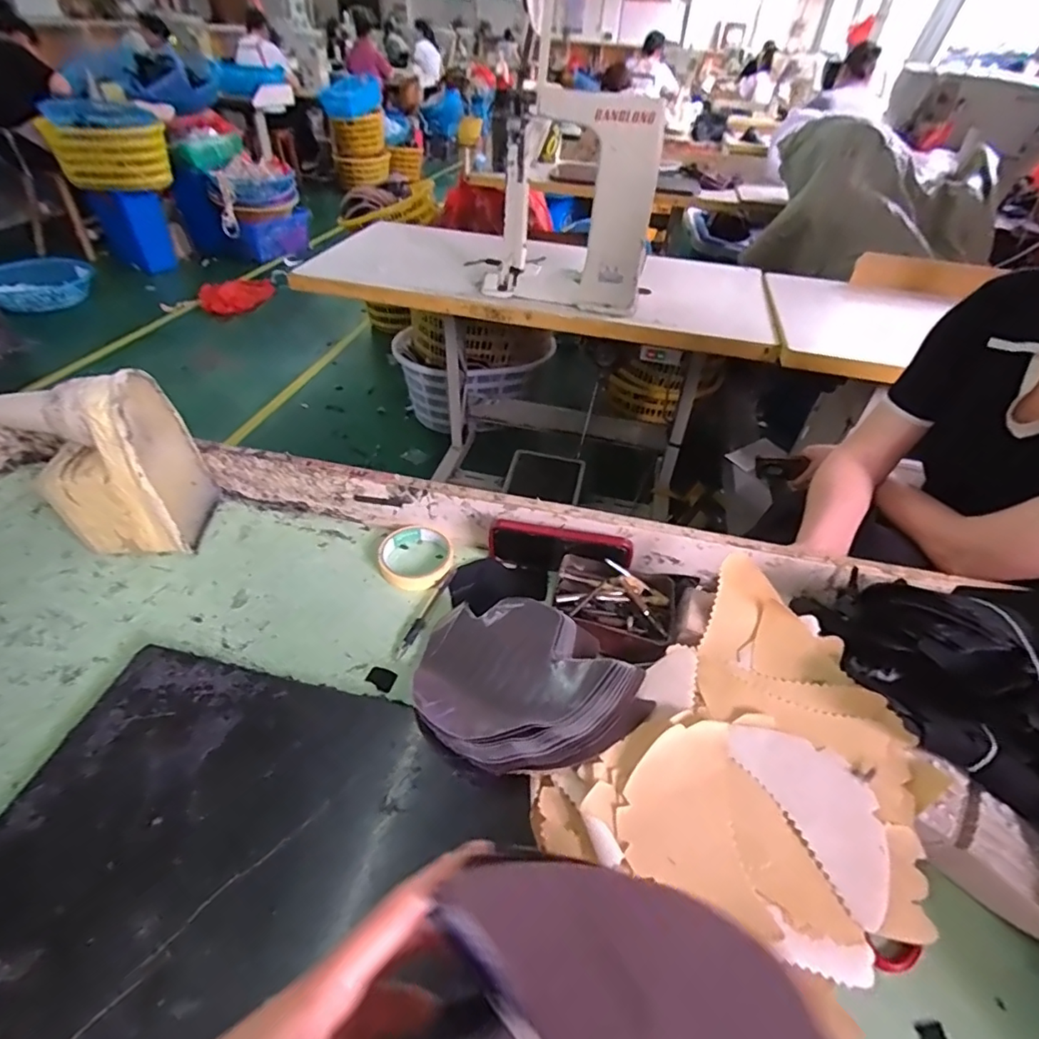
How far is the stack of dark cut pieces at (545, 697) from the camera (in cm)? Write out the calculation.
Edges: (413, 707), (652, 707)
True size across the line of sight ≈ 22.2 cm
Size in the image = 652 - 413 = 239 px
Focal length ≈ 530 px
Distance = focal length * true size / size in the image = 530 * 22.2 / 239 = 49.2 cm
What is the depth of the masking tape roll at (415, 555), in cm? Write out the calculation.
Edges: (376, 558), (453, 558)
True size across the line of sight ≈ 9.2 cm
Size in the image = 453 - 376 = 77 px
Distance = focal length * true size / size in the image = 530 * 9.2 / 77 = 63.3 cm
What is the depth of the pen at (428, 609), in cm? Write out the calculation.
Edges: (453, 572), (395, 659)
True size across the line of sight ≈ 11.5 cm
Size in the image = sqrt((453 - 395)^2 + (659 - 572)^2) = 105 px
Distance = focal length * true size / size in the image = 530 * 11.5 / 105 = 58.0 cm
